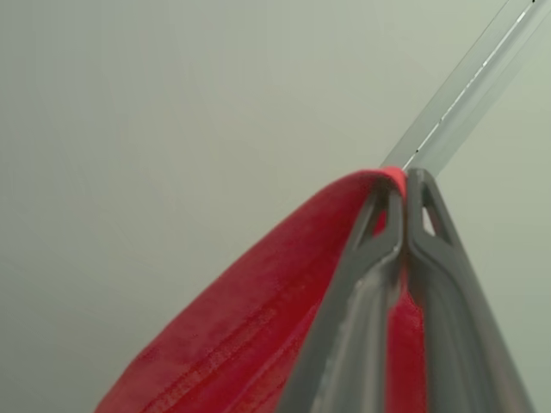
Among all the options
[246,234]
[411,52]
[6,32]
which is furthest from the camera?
[246,234]

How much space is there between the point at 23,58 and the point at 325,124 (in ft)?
0.938

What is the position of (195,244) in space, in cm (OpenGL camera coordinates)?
(-8.6, -4.1, -51.8)

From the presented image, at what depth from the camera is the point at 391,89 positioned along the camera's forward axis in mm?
478

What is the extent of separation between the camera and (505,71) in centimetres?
47.4

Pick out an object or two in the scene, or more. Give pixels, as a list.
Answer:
- garment (220, 364)

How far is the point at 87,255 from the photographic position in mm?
502

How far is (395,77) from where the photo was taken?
47.3cm

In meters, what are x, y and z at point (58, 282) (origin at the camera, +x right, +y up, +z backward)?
(-0.219, -0.077, -0.509)

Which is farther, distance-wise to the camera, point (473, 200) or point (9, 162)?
point (473, 200)

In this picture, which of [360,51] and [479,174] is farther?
[479,174]

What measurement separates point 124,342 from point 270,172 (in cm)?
26.0

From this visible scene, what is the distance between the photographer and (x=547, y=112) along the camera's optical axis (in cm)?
50.2

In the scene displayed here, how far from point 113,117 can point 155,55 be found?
0.073 metres

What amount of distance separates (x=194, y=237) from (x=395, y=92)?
28.6 cm

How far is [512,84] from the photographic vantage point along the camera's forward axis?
18.96 inches

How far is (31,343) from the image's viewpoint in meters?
0.534

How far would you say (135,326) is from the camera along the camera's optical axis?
548 mm
